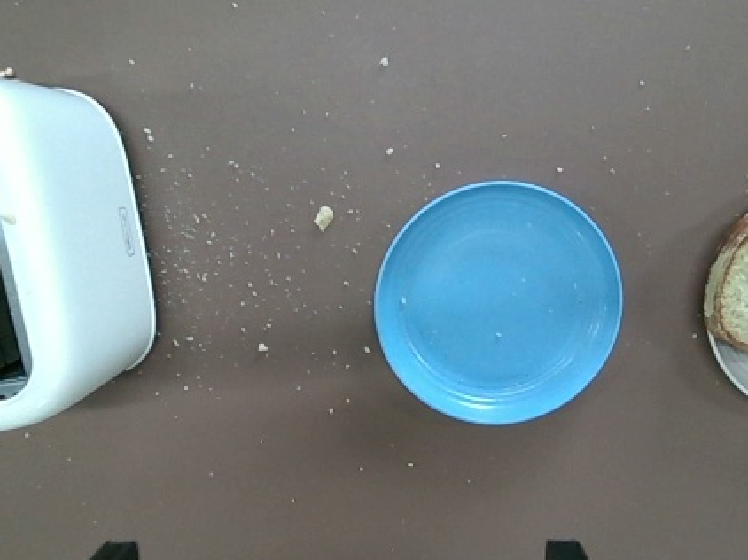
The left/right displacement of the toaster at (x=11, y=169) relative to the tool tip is 21 cm left.
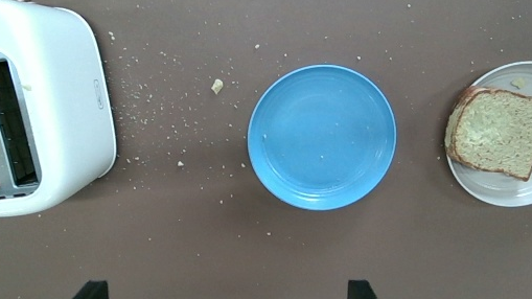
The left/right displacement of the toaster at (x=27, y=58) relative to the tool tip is 21 cm left.
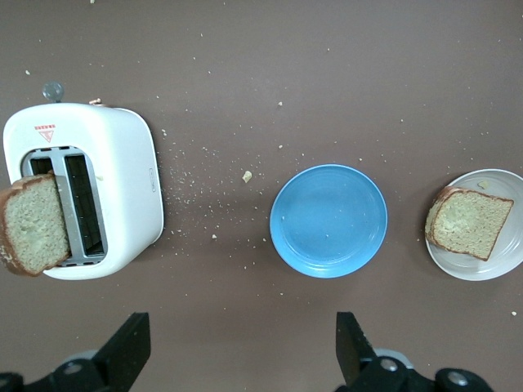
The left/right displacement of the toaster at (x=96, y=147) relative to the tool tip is 19 cm left.
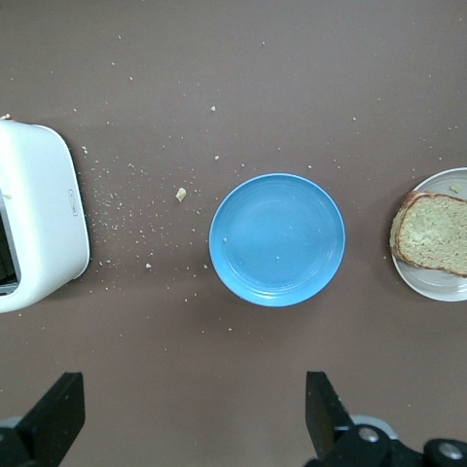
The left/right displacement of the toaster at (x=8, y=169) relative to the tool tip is 22 cm left.
